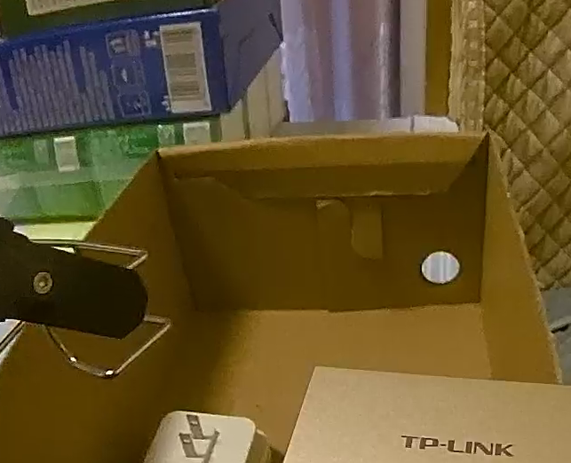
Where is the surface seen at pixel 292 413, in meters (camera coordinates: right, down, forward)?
(0.002, 0.107, 0.385)

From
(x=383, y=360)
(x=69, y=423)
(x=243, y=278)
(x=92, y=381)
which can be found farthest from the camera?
(x=243, y=278)

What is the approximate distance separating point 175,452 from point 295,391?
3.89 inches

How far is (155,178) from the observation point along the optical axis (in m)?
0.419

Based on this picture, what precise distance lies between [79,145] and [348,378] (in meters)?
0.489

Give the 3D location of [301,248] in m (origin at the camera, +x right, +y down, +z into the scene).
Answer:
(0.010, 0.011, 0.439)

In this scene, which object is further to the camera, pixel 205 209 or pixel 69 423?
pixel 205 209

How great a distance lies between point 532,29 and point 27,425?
23.02 inches

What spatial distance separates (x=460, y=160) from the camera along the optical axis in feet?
1.280

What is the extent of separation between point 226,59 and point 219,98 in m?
0.032

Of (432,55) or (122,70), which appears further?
(432,55)

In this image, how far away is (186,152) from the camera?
417 mm

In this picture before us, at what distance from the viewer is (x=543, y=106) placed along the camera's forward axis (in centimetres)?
65.2

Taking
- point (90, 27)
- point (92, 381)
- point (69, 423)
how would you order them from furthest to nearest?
point (90, 27), point (92, 381), point (69, 423)

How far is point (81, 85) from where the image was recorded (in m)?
0.557

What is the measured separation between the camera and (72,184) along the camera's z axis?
60.9 centimetres

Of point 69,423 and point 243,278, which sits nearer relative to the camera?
point 69,423

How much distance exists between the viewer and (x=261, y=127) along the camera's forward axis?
2.184ft

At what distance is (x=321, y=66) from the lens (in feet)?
5.321

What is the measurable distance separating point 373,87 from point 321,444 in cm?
151.3

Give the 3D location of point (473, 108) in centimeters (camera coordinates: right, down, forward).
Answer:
(19.0, -13.1, 66.8)

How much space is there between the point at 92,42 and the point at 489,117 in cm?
40.1

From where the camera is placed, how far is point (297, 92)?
1.658 m
